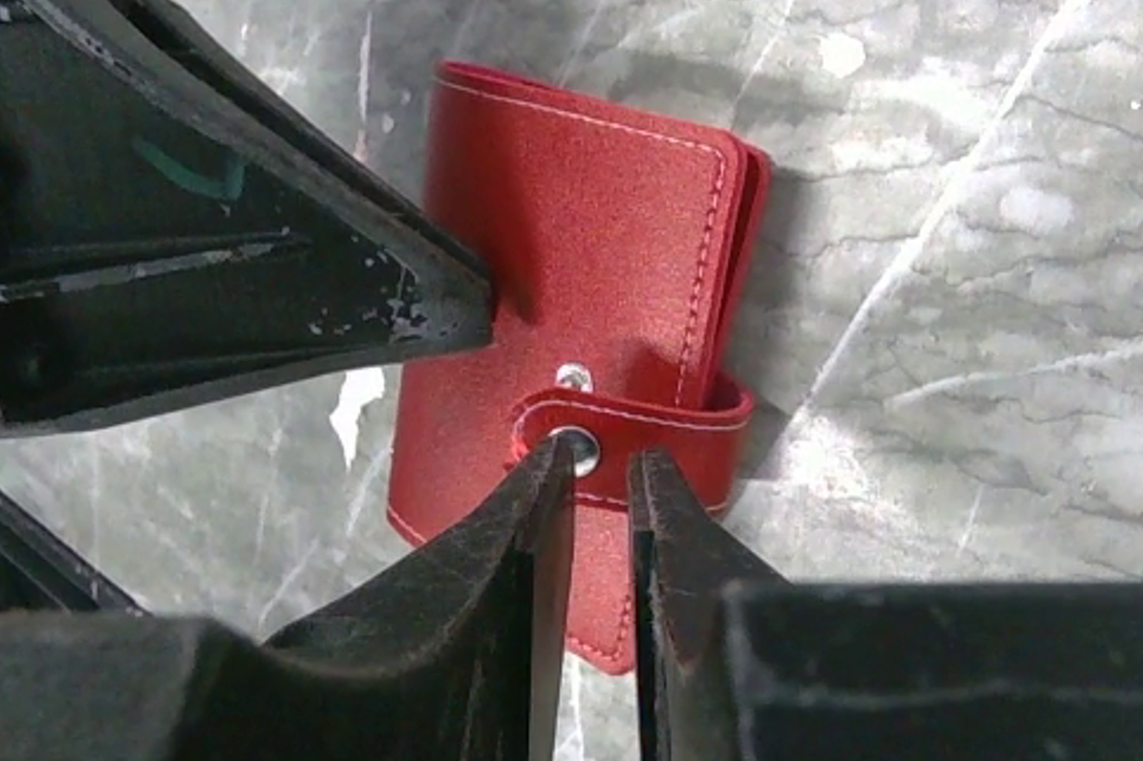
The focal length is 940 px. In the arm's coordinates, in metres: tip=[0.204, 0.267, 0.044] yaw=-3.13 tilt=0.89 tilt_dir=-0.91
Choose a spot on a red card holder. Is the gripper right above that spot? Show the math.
Red card holder: at (610, 214)
Going straight down, the gripper lands at: (668, 432)
Gap right in the picture ≈ -0.016 m
Gap up in the picture ≈ 0.036 m
Picture right, in the arm's axes = (cos(yaw), sin(yaw)) = (cos(-3.13), sin(-3.13)) = (-1.000, -0.012)
Picture up, in the arm's axes = (-sin(yaw), cos(yaw)) = (0.012, -1.000)
Move = gap right · picture right + gap up · picture up = -0.016 · (-1.000, -0.012) + 0.036 · (0.012, -1.000) = (0.016, -0.036) m
Target = tip + move = (0.204, 0.267) + (0.016, -0.036) = (0.220, 0.231) m
Distance to move = √(0.016² + (-0.036)²) = 0.039 m
Lined up (within 0.02 m)? 0.039 ≥ 0.02, so no
